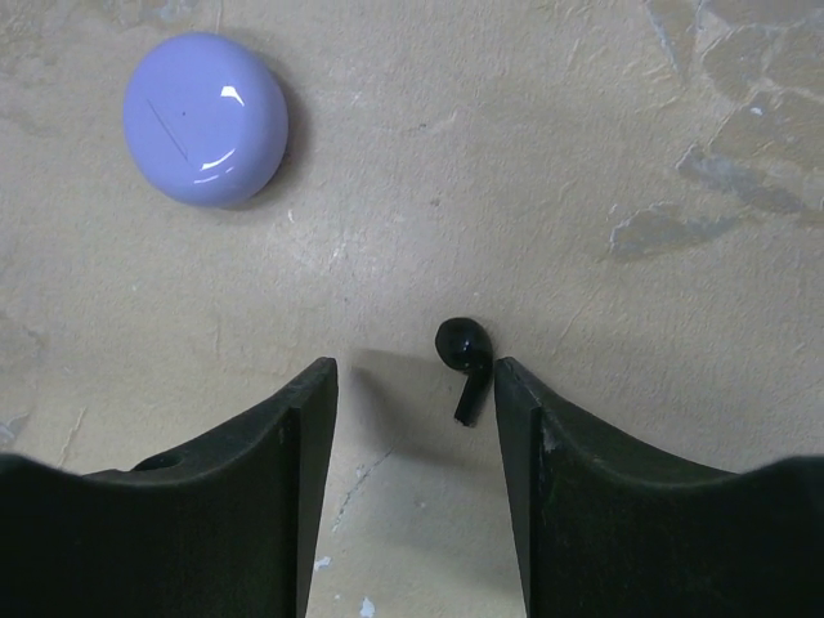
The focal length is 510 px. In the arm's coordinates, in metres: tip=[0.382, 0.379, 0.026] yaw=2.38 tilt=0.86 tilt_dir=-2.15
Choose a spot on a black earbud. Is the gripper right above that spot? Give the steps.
Black earbud: at (461, 340)
Spot straight below the gripper: (422, 365)
Error right in the picture ≈ 0.014 m
Error up in the picture ≈ 0.009 m
Picture right, in the arm's axes = (cos(yaw), sin(yaw)) = (cos(2.38), sin(2.38)) = (-0.724, 0.690)
Picture up, in the arm's axes = (-sin(yaw), cos(yaw)) = (-0.690, -0.724)
Move = error right * picture right + error up * picture up = 0.014 * (-0.724, 0.690) + 0.009 * (-0.690, -0.724) = (-0.016, 0.003) m
Target = tip + move = (0.382, 0.379) + (-0.016, 0.003) = (0.366, 0.382) m
Distance to move = sqrt((-0.016)^2 + 0.003^2) = 0.016 m
Lined up (within 0.02 m)? 0.016 < 0.02, so yes
